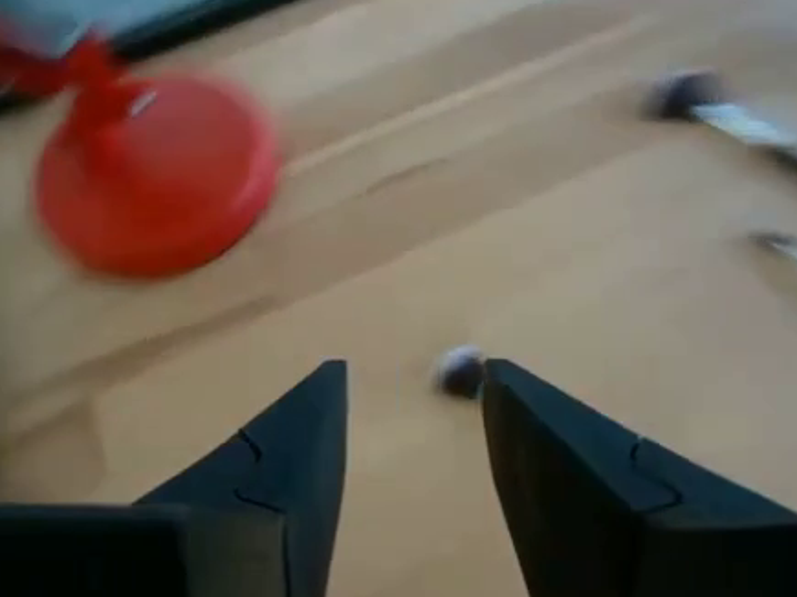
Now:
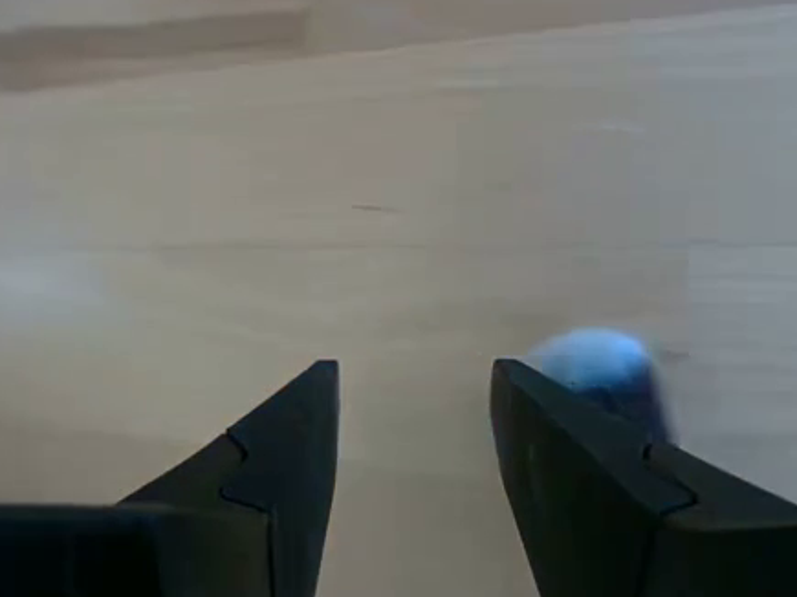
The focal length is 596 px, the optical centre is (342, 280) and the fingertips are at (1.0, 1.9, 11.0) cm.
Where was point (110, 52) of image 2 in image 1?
[169, 344]
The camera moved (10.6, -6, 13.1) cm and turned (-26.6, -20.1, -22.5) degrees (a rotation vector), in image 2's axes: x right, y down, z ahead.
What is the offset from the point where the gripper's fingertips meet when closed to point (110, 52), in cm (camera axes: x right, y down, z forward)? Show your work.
In image 1: (169, 344)
Lens distortion: small
Without the rotation = (169, 344) rotated by (26.6, 20.1, 22.5) degrees = (422, 31)
Disparity in x = 422 − 110 = 312 px
Pixels from centre = 422 − 342 = 80 px
Depth = (focal length × move right − pixels from centre × move ahead) ÷ disparity = (596 × 10.6 − 80 × 13.1) ÷ 312 = (6317.6 − 1048) ÷ 312 = 5269.6 ÷ 312 = 16.9 cm
Right of the camera = (x − centre x) × depth ÷ focal length = (110 − 342) × 16.9 ÷ 596 = -6.6 cm
Down from the camera = (y − centre y) × depth ÷ focal length = (52 − 280) × 16.9 ÷ 596 = -6.5 cm
From the fingertips = (right, down, depth) − fingertips = (-6.6, -6.5, 16.9) − (1.0, 1.9, 11.0) = (-7.6, -8.4, 5.9) cm
Between the fingers? no
